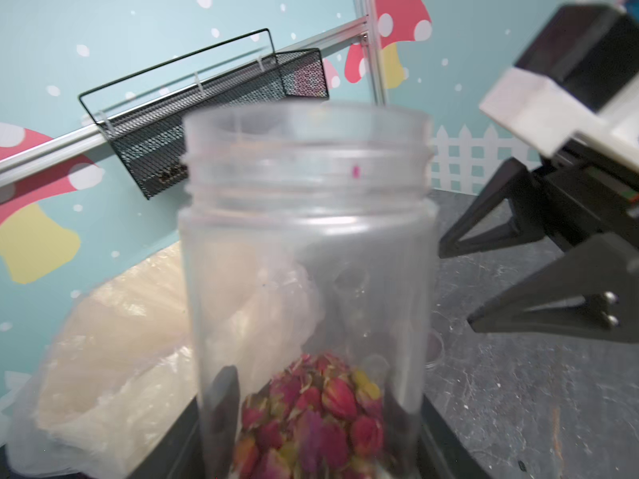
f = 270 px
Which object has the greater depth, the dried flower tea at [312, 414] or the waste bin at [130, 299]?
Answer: The waste bin.
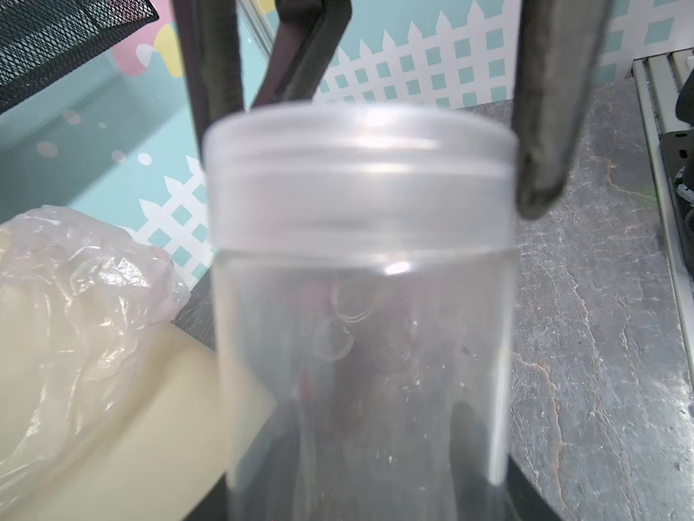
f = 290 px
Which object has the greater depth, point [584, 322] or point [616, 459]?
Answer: Point [584, 322].
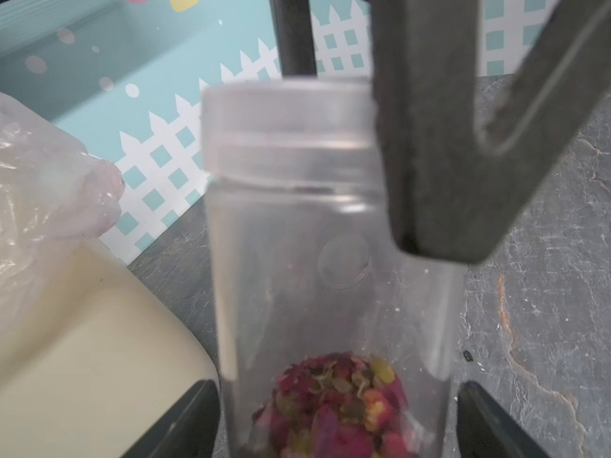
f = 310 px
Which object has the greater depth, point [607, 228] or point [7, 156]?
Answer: Point [607, 228].
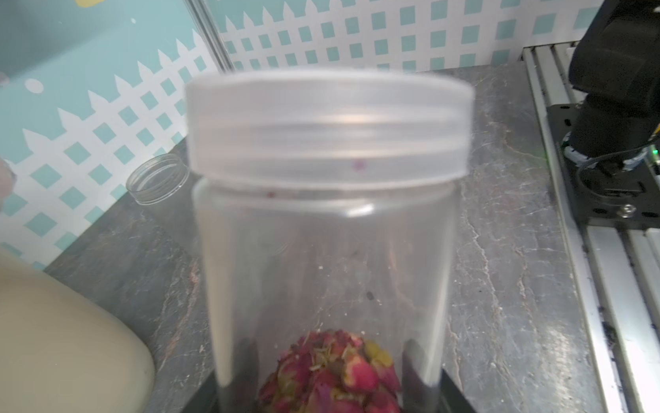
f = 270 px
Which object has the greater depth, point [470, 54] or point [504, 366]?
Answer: Point [470, 54].
